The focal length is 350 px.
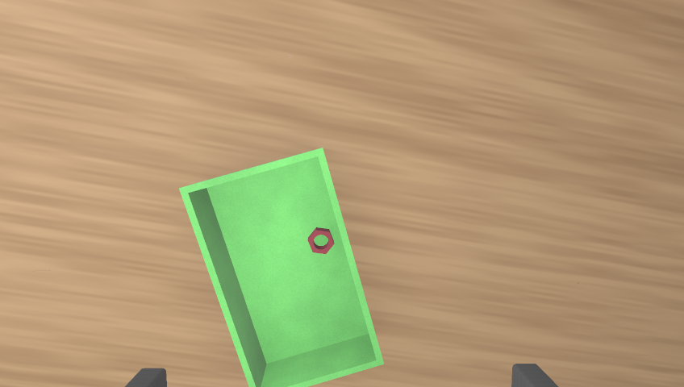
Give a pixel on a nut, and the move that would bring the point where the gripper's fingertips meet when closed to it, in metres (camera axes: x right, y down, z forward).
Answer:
(320,248), offset (-0.011, -0.030, 0.084)

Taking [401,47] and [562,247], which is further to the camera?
[562,247]

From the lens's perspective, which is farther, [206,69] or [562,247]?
[562,247]

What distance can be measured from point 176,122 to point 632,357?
1.037 feet

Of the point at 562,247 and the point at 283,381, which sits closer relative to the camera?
the point at 283,381

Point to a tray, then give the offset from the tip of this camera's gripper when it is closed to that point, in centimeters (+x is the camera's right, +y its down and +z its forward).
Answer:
[280,272], offset (-3.5, -1.5, 9.0)

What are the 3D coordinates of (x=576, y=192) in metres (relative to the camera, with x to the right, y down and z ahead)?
(0.140, -0.001, 0.207)

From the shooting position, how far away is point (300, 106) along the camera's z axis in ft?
0.62

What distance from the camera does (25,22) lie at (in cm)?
17.7

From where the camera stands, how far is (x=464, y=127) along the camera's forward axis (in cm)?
19.8

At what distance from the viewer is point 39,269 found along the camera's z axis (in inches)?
7.64

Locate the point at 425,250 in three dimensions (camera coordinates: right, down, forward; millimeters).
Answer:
(50, 34, 206)

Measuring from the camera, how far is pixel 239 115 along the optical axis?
7.45 inches

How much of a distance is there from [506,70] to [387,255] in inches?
4.92

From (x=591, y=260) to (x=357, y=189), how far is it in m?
0.15

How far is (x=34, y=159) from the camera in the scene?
186 millimetres

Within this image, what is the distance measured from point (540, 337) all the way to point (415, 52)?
0.19m

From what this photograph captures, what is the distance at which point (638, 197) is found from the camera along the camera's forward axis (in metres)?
0.21

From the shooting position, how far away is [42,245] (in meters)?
0.19
